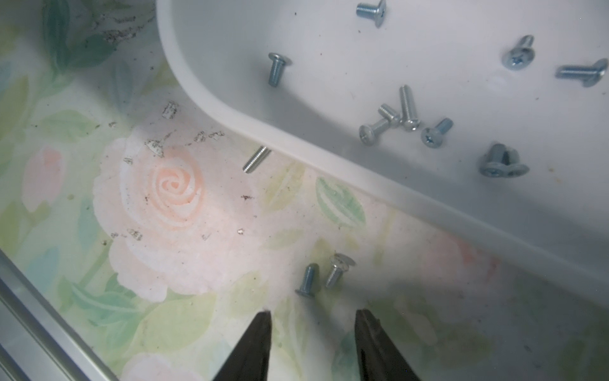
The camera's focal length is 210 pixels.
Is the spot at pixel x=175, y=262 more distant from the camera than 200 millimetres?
nope
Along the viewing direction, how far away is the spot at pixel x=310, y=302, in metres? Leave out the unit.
0.12
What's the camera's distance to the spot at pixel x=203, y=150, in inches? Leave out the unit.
5
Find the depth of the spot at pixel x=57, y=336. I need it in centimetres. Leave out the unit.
14
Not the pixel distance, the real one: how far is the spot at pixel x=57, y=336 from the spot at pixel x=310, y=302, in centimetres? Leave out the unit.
17
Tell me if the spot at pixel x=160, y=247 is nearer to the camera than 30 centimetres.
yep
